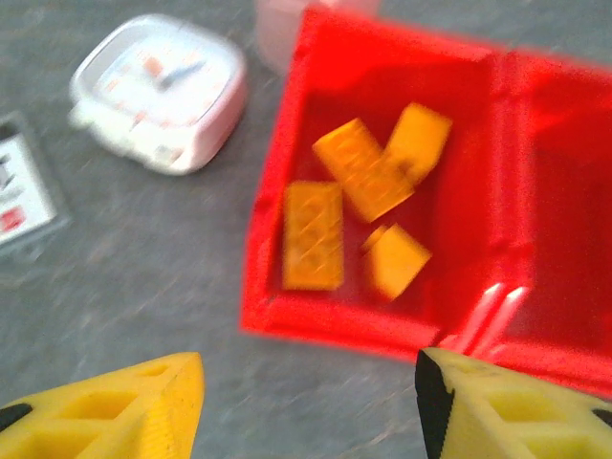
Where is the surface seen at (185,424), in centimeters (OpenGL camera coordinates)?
(-2.6, -4.3, -8.3)

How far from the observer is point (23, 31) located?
282 mm

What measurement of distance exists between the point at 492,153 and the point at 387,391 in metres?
0.149

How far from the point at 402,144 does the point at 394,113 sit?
0.137 ft

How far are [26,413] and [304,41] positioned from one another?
19.9 centimetres

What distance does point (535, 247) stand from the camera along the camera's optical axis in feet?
0.855

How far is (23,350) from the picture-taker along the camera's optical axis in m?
0.217

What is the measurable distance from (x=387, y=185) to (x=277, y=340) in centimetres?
11.9

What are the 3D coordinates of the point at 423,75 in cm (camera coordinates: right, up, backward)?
(7.6, 9.7, -23.3)

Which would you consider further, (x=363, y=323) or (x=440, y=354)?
(x=363, y=323)

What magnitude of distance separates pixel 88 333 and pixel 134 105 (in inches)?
5.51

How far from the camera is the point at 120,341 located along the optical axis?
0.732ft

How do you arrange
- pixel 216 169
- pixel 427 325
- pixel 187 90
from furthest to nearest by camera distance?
1. pixel 216 169
2. pixel 187 90
3. pixel 427 325

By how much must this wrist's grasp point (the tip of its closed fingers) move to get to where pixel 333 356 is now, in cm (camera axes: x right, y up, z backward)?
(1.9, -4.3, -13.7)

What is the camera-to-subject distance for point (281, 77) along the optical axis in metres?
0.288

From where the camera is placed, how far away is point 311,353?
0.230 meters

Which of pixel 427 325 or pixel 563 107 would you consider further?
pixel 563 107

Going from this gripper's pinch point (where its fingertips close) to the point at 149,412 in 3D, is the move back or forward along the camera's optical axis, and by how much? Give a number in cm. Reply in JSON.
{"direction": "back", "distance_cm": 2.8}

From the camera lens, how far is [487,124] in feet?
0.673

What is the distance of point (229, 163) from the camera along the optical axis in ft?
0.864

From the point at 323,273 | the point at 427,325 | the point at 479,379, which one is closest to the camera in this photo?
the point at 479,379

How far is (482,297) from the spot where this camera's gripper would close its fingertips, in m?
0.117

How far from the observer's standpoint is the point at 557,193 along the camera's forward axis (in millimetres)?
274

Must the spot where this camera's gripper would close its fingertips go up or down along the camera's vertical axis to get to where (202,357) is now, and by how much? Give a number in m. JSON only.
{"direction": "down", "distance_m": 0.041}

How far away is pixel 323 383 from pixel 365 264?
77 mm

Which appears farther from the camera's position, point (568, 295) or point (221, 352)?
point (568, 295)

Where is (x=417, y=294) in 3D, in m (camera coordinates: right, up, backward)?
(0.075, -0.041, -0.242)
